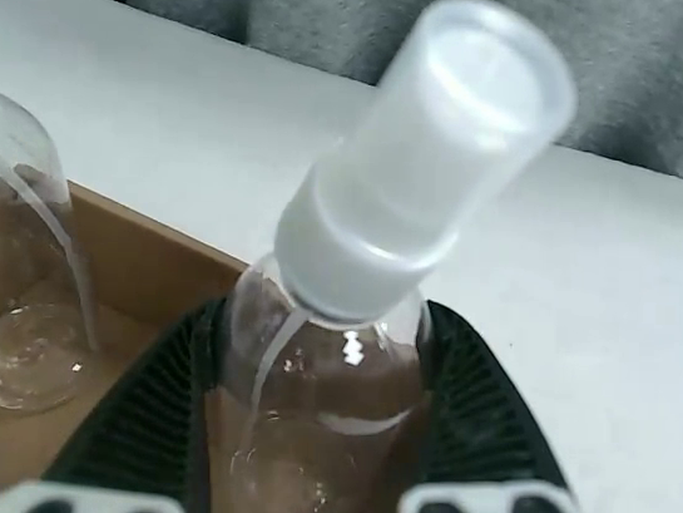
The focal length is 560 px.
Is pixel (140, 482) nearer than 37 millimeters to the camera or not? no
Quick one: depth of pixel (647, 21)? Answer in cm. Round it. 27 centimeters
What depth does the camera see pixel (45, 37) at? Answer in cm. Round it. 32 centimeters
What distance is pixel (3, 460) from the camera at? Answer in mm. 169 millimeters
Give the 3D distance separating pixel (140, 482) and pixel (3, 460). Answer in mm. 117 millimeters
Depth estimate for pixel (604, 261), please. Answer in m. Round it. 0.26 meters
